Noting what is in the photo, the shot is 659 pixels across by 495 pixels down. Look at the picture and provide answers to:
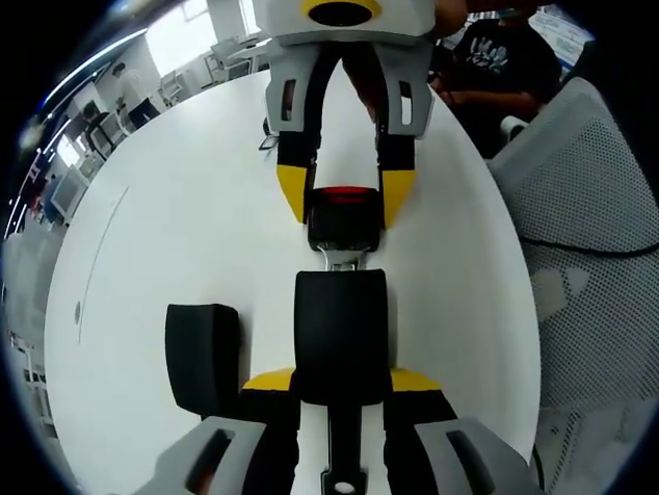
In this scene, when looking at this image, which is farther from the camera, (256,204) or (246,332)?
(256,204)

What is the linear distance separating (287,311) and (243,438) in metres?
0.097

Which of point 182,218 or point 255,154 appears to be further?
point 255,154

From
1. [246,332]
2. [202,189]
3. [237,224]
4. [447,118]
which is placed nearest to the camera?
[246,332]

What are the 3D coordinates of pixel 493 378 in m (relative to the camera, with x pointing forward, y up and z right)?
(0.099, -0.087, 0.111)

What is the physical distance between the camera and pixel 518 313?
11.6 cm

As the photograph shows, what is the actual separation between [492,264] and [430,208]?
0.068 metres

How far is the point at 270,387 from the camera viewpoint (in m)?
0.077

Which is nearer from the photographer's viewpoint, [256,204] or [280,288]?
[280,288]

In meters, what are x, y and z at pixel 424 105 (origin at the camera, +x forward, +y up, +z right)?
(0.101, 0.085, 0.054)

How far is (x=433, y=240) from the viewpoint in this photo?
152 mm

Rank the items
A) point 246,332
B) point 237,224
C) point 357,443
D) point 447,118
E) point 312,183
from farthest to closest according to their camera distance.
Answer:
point 447,118 > point 237,224 > point 312,183 > point 246,332 > point 357,443

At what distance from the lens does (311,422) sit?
10.3 centimetres

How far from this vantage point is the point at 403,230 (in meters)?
0.158

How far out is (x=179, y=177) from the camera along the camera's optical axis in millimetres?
233

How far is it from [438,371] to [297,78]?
198 mm

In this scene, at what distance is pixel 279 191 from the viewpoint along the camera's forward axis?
0.622 ft

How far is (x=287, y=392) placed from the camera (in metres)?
0.074

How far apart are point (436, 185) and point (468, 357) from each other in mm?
144

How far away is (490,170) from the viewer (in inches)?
7.62

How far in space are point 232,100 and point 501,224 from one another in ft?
1.601

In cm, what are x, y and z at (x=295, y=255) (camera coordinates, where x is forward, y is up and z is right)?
(15.7, -0.6, -2.4)

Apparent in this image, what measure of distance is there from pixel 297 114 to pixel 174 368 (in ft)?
0.575
